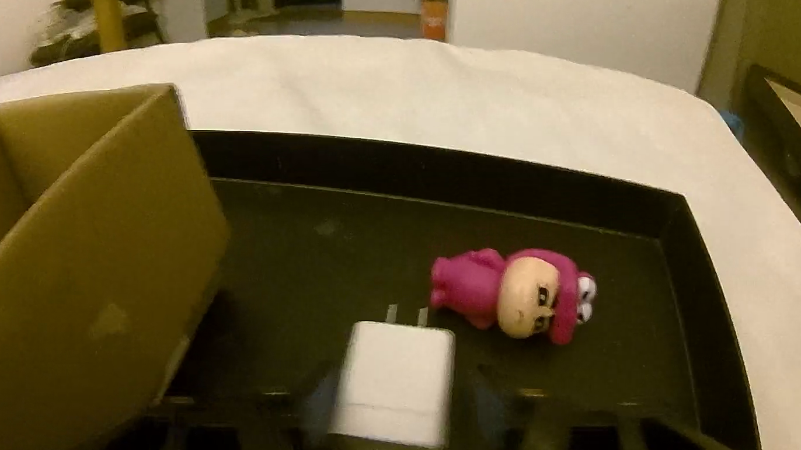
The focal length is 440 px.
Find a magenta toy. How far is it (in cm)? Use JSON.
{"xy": [537, 290], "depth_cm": 14.8}
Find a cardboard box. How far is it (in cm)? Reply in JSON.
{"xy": [76, 225], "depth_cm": 8.6}
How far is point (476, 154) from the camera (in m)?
0.20
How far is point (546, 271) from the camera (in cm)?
15.1
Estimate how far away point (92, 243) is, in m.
0.09
